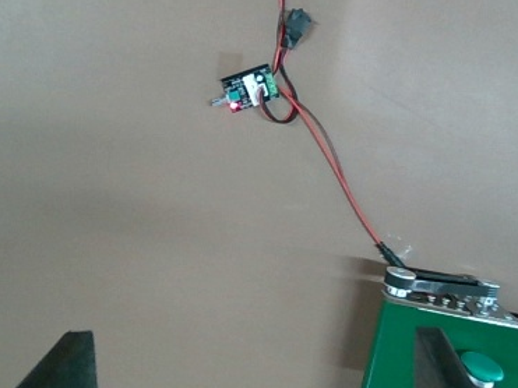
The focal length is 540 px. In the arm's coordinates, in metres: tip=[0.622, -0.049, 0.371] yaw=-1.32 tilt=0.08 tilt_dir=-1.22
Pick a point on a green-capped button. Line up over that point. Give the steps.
Green-capped button: pixel (485, 371)
Where the gripper would land: (253, 170)
Error right in the picture: about 0.206 m
Error up in the picture: about -0.182 m
Picture right, in the arm's axes = (cos(yaw), sin(yaw)) = (cos(-1.32), sin(-1.32)) = (0.248, -0.969)
Picture up, in the arm's axes = (-sin(yaw), cos(yaw)) = (0.969, 0.248)
Move = error right * picture right + error up * picture up = 0.206 * (0.248, -0.969) + (-0.182) * (0.969, 0.248) = (-0.125, -0.245) m
New position = tip + move = (0.622, -0.049) + (-0.125, -0.245) = (0.497, -0.294) m
Distance to move = sqrt((-0.125)^2 + (-0.245)^2) = 0.275 m
Lined up before moving (within 0.02 m)? 0.275 >= 0.02, so no
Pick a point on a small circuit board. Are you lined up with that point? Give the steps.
Small circuit board: pixel (249, 88)
Where the gripper would land: (253, 170)
Error right in the picture: about -0.001 m
Error up in the picture: about 0.081 m
Picture right, in the arm's axes = (cos(yaw), sin(yaw)) = (cos(-1.32), sin(-1.32)) = (0.248, -0.969)
Picture up, in the arm's axes = (-sin(yaw), cos(yaw)) = (0.969, 0.248)
Move = error right * picture right + error up * picture up = -0.001 * (0.248, -0.969) + 0.081 * (0.969, 0.248) = (0.078, 0.021) m
New position = tip + move = (0.622, -0.049) + (0.078, 0.021) = (0.700, -0.028) m
Distance to move = sqrt(0.078^2 + 0.021^2) = 0.081 m
Lined up (within 0.02 m)? 0.081 >= 0.02, so no
